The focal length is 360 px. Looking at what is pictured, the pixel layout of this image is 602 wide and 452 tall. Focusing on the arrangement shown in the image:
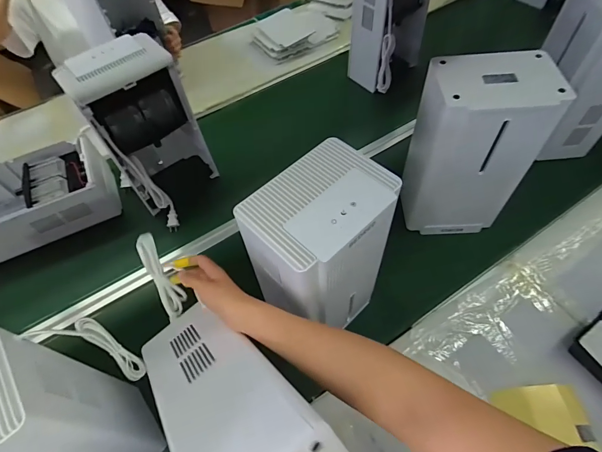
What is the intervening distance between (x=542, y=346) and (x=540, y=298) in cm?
9.2

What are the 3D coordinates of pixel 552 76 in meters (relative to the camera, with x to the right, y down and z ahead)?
(0.387, -0.230, 0.547)

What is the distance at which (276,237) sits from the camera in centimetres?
43.5

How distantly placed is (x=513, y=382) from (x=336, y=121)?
901 millimetres

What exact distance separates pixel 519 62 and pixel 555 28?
1.117ft

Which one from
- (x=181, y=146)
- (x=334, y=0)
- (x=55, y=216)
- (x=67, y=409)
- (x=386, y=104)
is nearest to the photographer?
(x=67, y=409)

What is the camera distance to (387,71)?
101.2 cm

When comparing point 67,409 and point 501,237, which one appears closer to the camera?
point 67,409

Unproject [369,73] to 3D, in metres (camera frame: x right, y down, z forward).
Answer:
(0.203, -0.450, 1.054)

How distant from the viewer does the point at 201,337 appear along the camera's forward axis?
51.1 cm

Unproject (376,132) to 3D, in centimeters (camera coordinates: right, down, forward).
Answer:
(24.7, -30.6, 116.1)

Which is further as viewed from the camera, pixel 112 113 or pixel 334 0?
pixel 334 0

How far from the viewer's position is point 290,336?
0.420 metres

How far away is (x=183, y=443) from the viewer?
1.219 feet

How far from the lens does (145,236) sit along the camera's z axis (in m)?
0.558

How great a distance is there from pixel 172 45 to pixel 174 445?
3.730ft

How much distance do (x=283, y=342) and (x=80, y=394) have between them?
0.282 meters

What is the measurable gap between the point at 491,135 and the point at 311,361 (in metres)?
0.462

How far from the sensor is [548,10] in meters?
1.286

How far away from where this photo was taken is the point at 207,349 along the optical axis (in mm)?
478

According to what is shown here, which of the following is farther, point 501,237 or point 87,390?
point 501,237

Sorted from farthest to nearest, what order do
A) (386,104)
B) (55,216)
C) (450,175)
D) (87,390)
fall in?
(386,104) → (55,216) → (450,175) → (87,390)

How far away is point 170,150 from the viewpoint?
983mm
